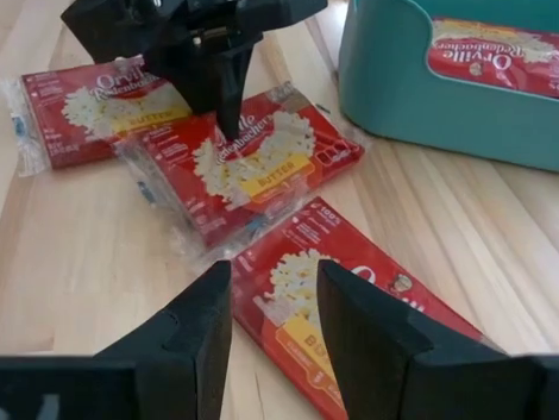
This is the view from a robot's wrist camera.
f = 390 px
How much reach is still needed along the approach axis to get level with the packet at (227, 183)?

16.6 cm

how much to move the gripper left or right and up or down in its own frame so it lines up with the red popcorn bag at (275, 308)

Right by 0.7 cm / down by 7.6 cm

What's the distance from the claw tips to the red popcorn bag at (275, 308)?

11.8 cm

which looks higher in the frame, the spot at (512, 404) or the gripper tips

The gripper tips

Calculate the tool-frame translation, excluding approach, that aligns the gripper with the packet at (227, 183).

Left by 2.2 cm / down by 2.5 cm

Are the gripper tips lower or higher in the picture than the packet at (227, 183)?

Lower

